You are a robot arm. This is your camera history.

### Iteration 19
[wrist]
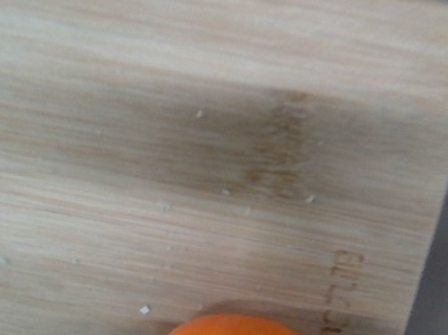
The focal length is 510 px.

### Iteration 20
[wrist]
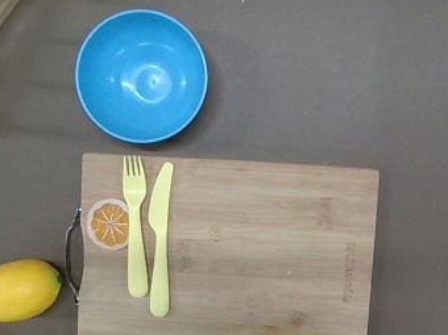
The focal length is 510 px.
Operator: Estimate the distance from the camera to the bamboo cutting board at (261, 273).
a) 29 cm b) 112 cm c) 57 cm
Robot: c
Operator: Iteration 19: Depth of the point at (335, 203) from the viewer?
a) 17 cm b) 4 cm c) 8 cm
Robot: a
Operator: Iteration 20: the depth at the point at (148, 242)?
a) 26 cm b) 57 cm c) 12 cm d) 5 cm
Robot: b
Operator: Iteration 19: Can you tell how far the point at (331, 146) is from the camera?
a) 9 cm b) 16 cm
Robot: b
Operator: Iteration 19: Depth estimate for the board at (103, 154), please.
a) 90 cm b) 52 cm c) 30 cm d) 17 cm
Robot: d
